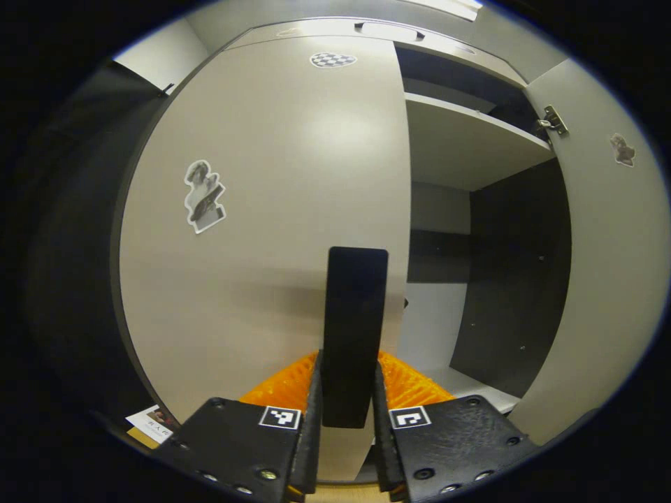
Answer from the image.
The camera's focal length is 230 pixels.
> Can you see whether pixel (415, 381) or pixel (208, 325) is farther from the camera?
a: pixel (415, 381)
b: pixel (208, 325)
b
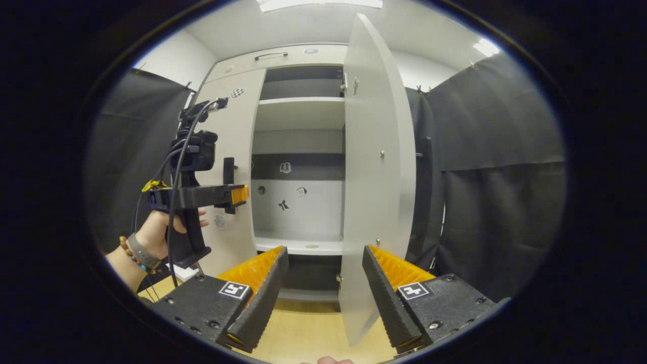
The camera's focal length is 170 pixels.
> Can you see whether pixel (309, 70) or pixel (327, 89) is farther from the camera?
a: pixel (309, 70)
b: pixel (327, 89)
b
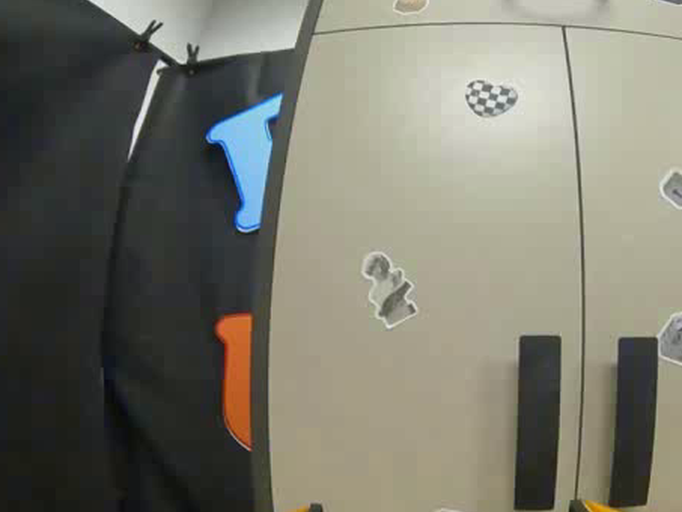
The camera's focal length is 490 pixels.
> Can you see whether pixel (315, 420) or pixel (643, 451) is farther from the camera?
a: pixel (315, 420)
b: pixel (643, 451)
a
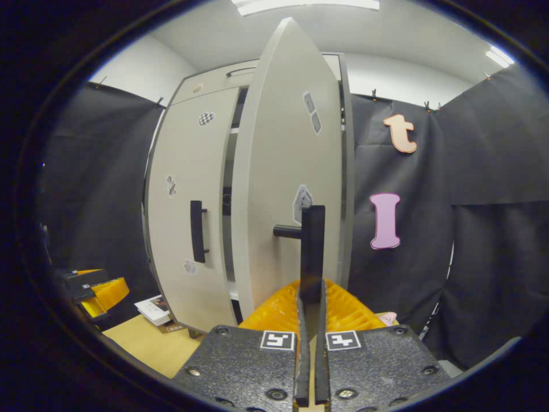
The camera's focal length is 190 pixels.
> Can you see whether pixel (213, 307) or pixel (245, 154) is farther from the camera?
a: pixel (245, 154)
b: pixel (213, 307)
b
